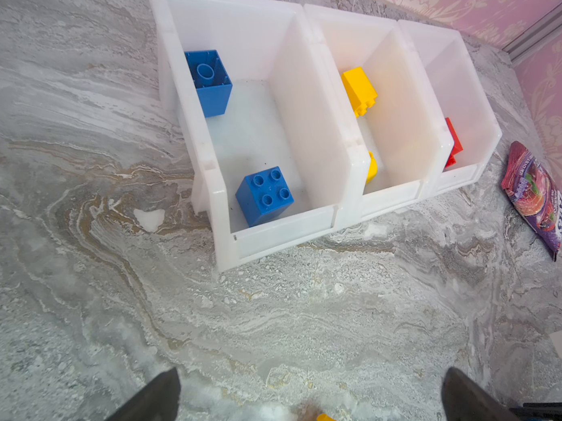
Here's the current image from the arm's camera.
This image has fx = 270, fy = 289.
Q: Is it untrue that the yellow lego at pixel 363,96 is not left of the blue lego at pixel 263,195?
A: no
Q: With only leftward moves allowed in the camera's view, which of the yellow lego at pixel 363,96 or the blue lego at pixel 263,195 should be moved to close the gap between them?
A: the yellow lego
